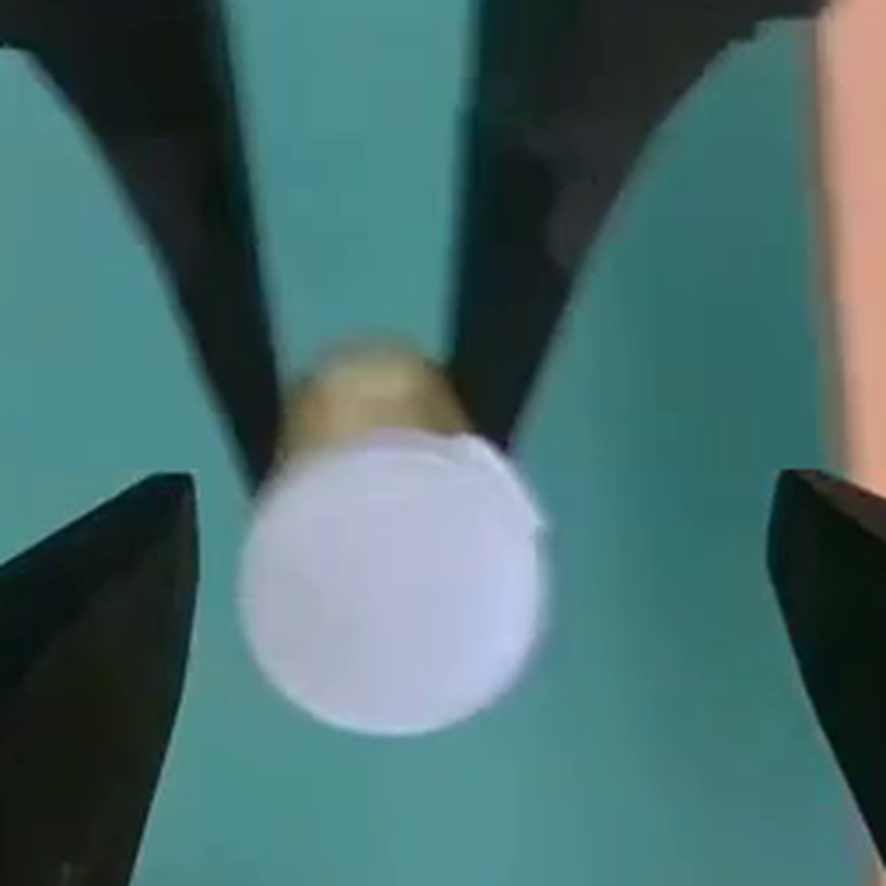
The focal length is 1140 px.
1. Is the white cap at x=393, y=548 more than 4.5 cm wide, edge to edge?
no
